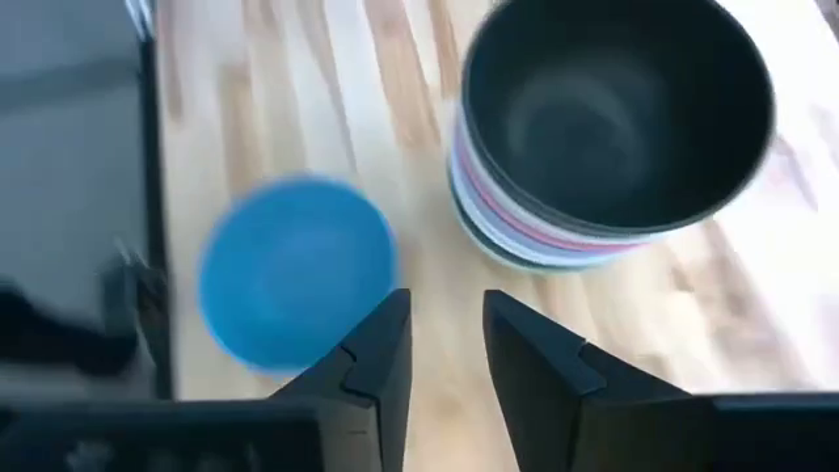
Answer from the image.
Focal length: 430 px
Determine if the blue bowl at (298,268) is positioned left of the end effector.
yes
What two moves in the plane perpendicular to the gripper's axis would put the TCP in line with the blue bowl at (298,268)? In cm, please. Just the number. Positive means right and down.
[-11.5, 10.0]
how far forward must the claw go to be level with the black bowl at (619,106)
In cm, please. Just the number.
19.3
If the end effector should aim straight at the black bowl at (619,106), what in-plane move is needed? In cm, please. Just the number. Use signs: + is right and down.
[12.0, -3.7]
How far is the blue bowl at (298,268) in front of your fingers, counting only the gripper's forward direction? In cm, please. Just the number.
23.9
